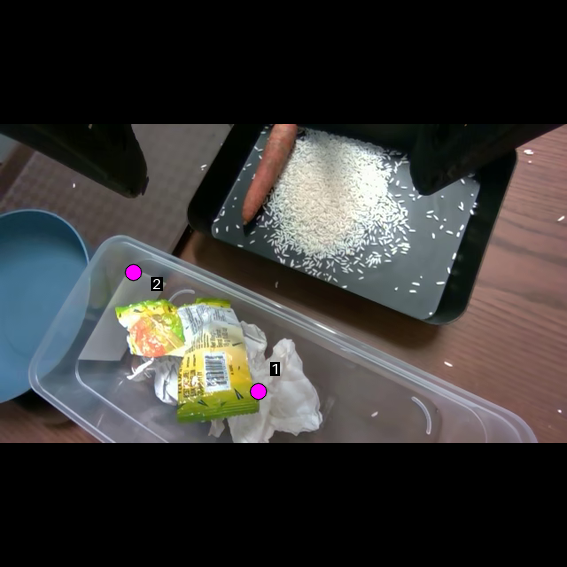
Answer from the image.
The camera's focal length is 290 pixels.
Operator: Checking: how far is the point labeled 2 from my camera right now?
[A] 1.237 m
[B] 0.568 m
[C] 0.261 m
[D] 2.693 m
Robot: [C] 0.261 m
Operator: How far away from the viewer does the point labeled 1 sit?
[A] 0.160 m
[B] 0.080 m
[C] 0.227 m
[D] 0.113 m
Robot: [C] 0.227 m
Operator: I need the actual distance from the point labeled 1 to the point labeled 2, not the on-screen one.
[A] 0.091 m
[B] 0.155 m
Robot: [B] 0.155 m
